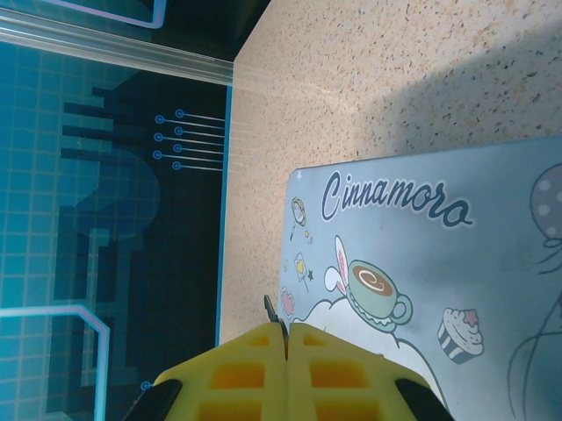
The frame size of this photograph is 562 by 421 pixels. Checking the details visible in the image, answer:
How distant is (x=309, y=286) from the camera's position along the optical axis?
0.532 ft

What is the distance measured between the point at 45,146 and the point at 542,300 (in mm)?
745

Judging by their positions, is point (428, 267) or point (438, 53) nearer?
point (428, 267)

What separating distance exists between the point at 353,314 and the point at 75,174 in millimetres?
663

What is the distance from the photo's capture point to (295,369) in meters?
0.067

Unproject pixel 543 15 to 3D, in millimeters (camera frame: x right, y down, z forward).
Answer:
(115, -88, 150)

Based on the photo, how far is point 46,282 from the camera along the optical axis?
61.7 cm

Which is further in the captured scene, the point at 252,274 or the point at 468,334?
the point at 252,274

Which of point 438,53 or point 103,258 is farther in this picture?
point 103,258

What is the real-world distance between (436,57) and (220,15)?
1.573ft

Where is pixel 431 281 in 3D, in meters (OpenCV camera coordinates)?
(0.044, 0.020, 0.100)

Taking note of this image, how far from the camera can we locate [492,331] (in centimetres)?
8.3

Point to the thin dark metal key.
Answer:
[270, 309]

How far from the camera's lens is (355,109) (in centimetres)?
28.1

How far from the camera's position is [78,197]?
2.097ft

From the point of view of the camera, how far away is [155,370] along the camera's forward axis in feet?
2.253

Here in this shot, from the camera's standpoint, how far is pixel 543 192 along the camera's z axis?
3.07 inches

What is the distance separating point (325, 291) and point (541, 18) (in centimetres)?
15.4
